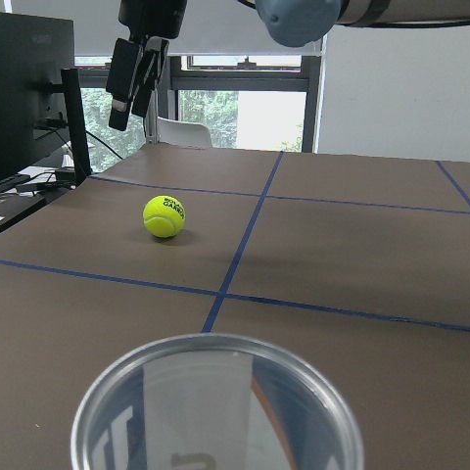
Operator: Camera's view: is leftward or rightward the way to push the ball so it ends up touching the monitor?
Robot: leftward
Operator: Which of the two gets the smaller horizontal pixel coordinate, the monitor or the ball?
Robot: the monitor
